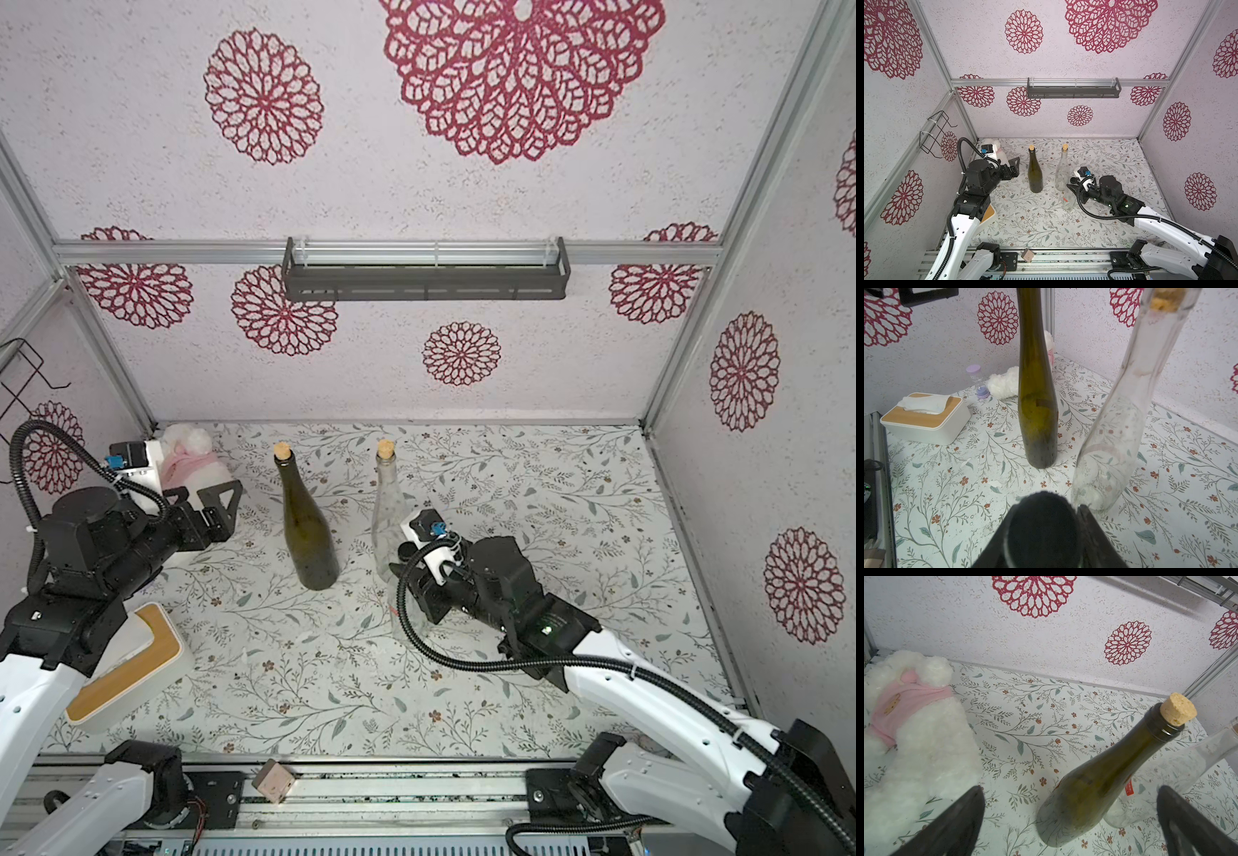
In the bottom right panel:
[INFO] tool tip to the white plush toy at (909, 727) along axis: 0.17 m
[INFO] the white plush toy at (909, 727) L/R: left
